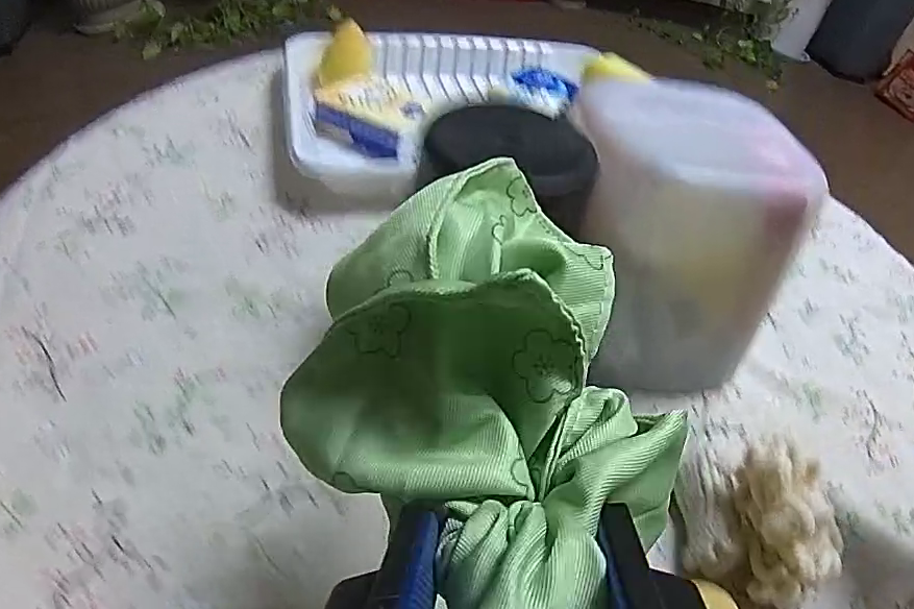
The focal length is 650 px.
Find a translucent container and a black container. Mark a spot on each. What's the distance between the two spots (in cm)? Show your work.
Translucent container: at (703, 205), depth ~ 23.6 cm
Black container: at (553, 154), depth ~ 22.6 cm
Gap in the image plane ~ 6.1 cm
Depth gap = 23.6 - 22.6 = 1.0 cm
Straight-line distance = sqrt(gap in the image plane**2 + depth gap**2) = sqrt(6.1**2 + 1.0**2) = 6.2 cm
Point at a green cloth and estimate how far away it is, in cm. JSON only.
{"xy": [443, 385], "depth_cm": 12.5}
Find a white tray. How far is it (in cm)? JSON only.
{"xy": [443, 69], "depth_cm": 48.7}
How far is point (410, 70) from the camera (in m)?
0.478
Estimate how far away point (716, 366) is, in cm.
30.7
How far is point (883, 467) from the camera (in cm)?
31.5
